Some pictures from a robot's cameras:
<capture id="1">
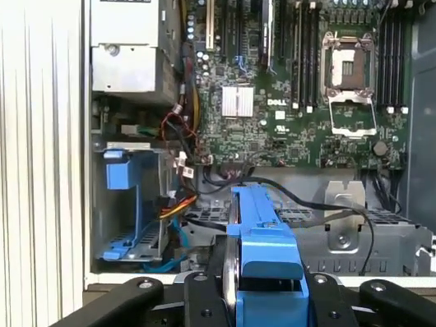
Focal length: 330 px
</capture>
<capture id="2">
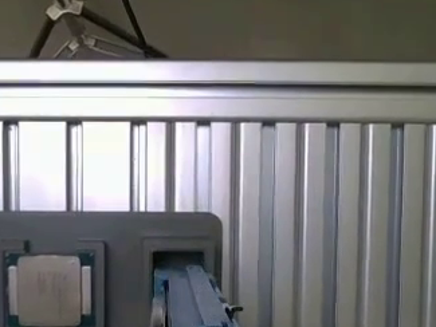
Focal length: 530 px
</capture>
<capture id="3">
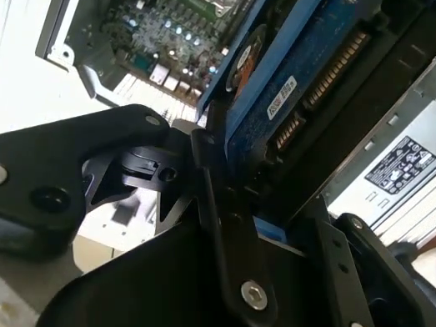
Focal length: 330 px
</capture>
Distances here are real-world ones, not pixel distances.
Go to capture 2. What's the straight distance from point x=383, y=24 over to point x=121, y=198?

That's roughly 103.4 centimetres.

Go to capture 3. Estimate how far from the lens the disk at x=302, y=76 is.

About 10.2 centimetres.

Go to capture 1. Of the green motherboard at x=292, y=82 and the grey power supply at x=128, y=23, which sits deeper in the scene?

I think the green motherboard.

